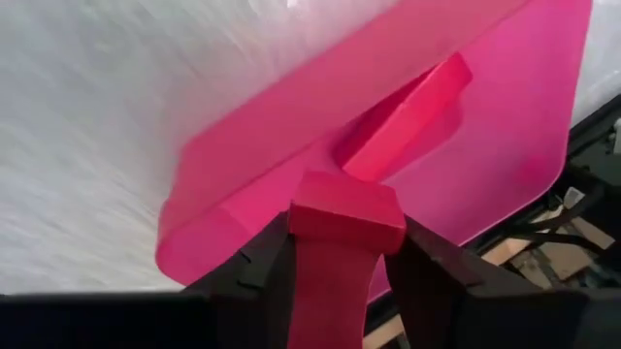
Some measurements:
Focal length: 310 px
Robot: what's my move to the red tray @ (485,145) in my own frame, on all axes in millimeters? A rough figure will do. Use a full sentence.
Answer: The arm brings its fingertips to the red tray @ (485,145) by translating the gripper 107 mm to the right, 1 mm up and 107 mm forward.
Check whether the red block @ (343,238) sits less than 60 mm away from the jaw tips. Answer yes or no.
Answer: Yes.
